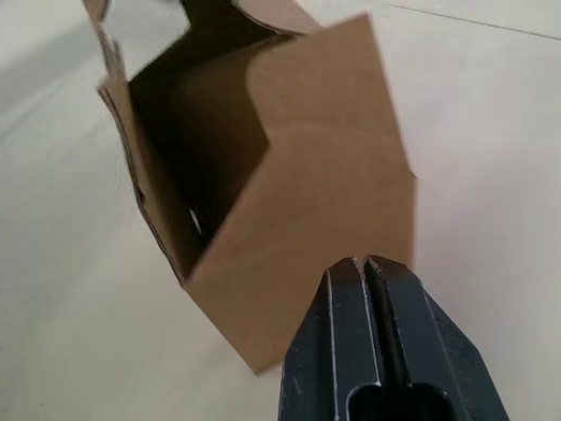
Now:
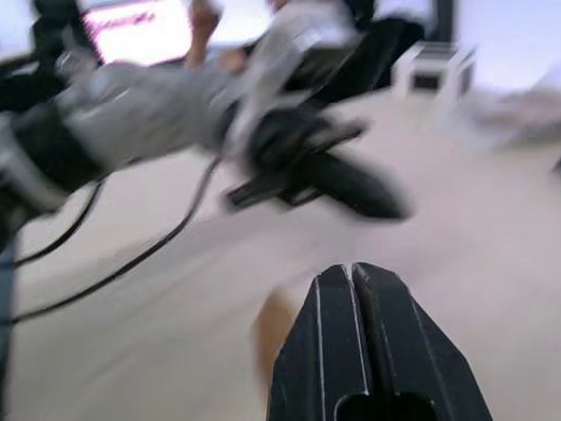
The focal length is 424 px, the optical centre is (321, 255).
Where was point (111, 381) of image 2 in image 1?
out of view
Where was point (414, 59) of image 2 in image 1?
out of view
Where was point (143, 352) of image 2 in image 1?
out of view
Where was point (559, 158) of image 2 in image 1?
out of view
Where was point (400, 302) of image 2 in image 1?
on the gripper
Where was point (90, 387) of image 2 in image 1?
out of view
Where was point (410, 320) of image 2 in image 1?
on the gripper
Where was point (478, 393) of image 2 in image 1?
on the gripper
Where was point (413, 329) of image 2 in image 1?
on the gripper
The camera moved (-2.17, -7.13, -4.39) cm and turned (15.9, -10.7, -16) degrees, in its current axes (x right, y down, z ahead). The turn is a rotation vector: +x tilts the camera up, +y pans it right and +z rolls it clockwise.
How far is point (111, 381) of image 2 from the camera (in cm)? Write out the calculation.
In image 1: out of view, so can't triangulate
Estimated depth ≈ 30.6 cm
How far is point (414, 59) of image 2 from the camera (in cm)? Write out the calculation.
In image 1: out of view, so can't triangulate
Estimated depth ≈ 71.5 cm
